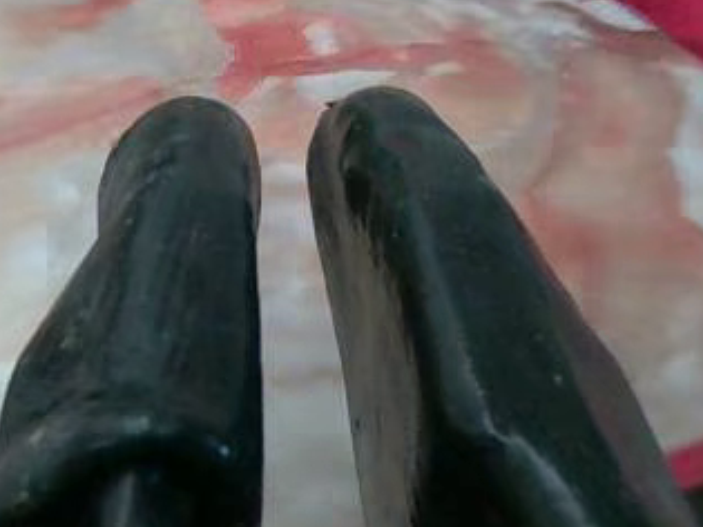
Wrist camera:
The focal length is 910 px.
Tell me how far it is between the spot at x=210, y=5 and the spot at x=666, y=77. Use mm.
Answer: 167 mm
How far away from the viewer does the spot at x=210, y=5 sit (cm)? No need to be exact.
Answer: 35 cm
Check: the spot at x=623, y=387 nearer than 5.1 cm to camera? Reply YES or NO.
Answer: NO
